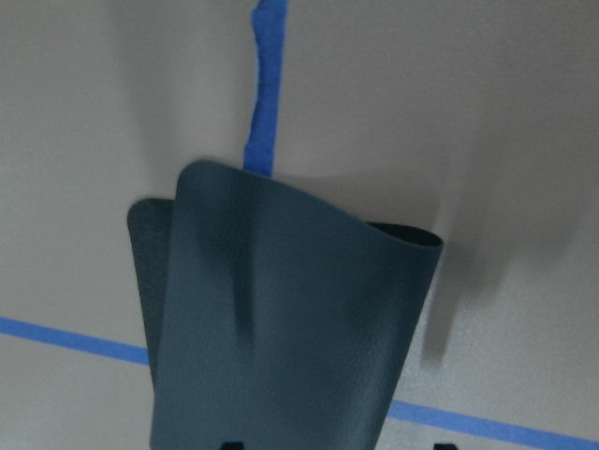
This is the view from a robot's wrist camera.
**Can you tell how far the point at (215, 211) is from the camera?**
15.0cm.

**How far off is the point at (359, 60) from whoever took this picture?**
12.5cm.

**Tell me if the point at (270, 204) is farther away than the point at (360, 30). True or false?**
True.

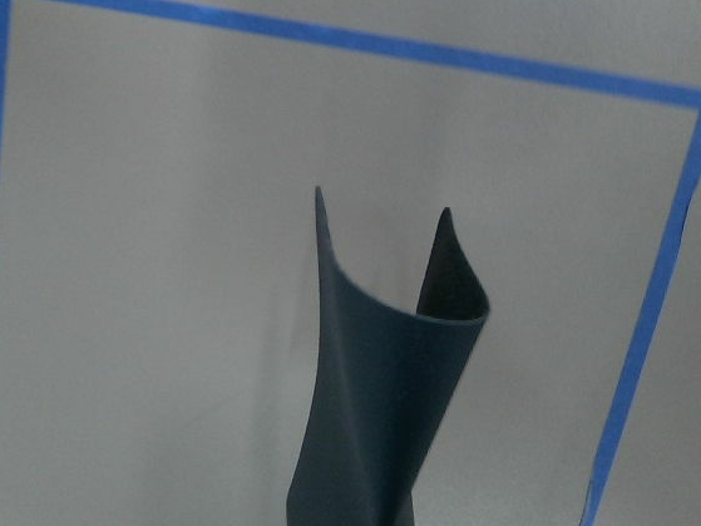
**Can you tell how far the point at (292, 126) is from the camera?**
32.3cm.

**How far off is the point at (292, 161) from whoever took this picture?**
32.6cm.

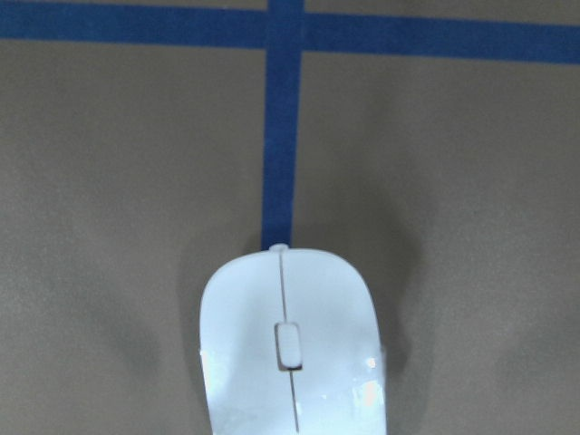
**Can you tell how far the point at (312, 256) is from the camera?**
12.7cm.

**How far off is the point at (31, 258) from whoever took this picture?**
14.3cm.

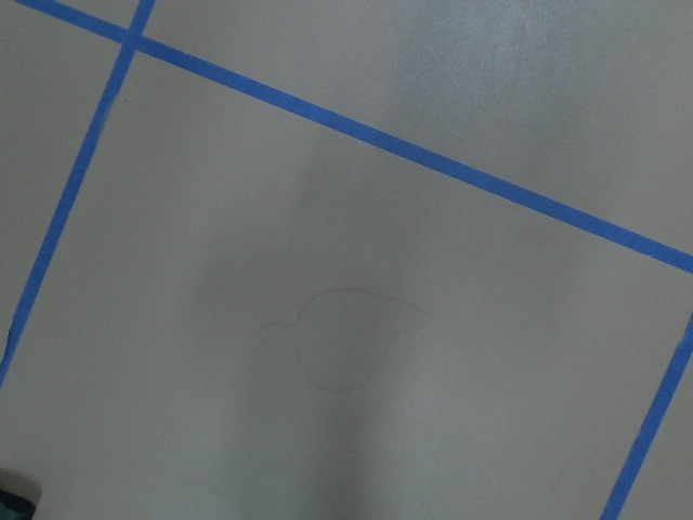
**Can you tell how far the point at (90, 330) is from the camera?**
33.5cm.

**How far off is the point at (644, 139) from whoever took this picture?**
30.9cm.

